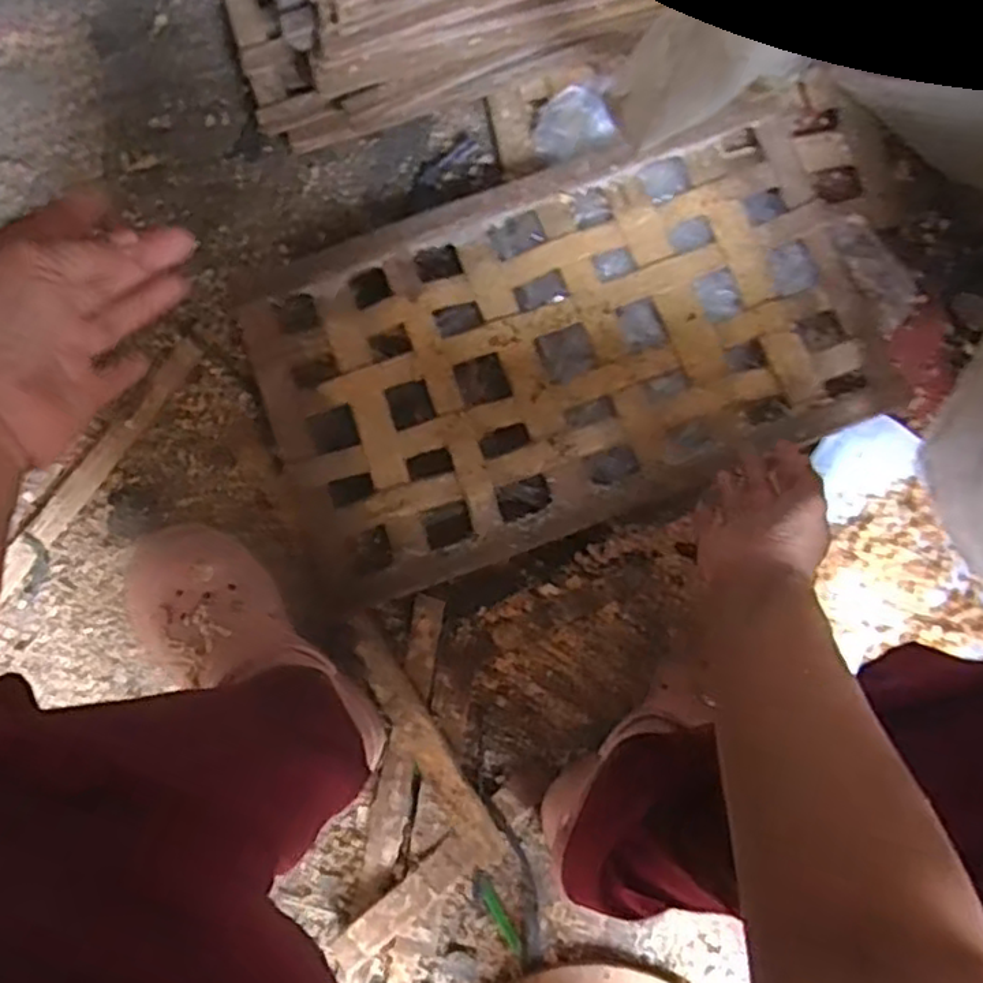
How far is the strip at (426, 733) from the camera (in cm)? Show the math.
Opposite edges: (350, 622), (496, 866)
Actual size: about 24.0 cm
Size in the image = sqrt((496 - 350)^2 + (866 - 622)^2) = 284 px
Focal length: about 820 px
Distance from the camera = focal length * actual size / size in the image = 820 * 24.0 / 284 = 69.3 cm
